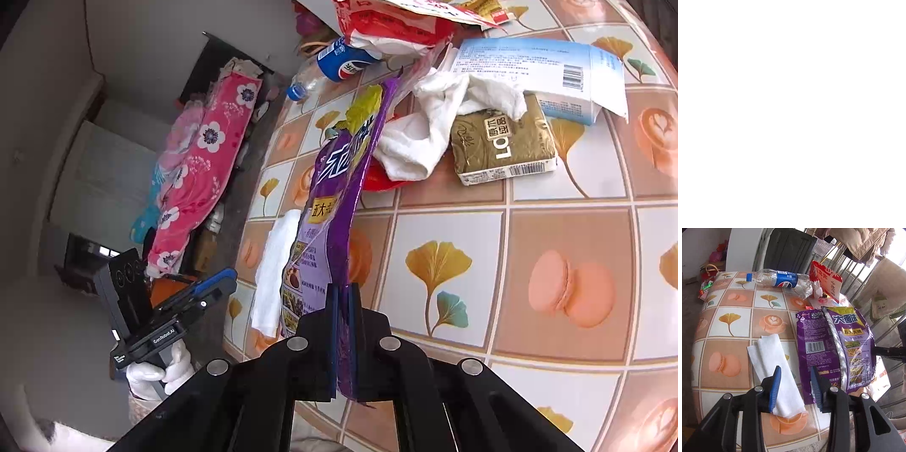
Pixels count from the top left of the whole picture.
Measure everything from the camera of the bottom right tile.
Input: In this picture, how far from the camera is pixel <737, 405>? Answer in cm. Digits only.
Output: 6.3
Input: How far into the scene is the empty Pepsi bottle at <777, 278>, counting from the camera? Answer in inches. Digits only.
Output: 12.0
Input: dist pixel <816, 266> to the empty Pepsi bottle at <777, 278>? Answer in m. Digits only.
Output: 0.139
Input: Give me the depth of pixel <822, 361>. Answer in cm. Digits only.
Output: 17.9
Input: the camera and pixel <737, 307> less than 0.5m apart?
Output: Yes.
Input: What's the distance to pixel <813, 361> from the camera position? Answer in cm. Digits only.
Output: 18.5
